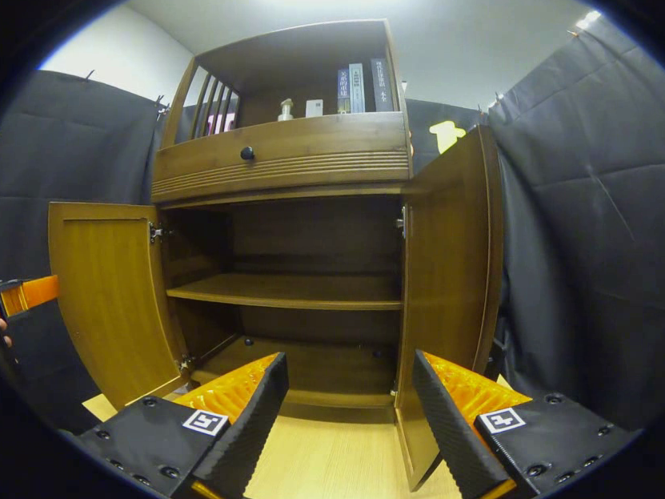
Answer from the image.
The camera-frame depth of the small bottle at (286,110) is 602 millimeters.
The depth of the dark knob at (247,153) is 411 millimeters.
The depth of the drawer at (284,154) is 411 millimeters.
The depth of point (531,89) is 616 millimeters.
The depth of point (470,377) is 97 millimeters.
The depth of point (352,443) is 418 millimeters.
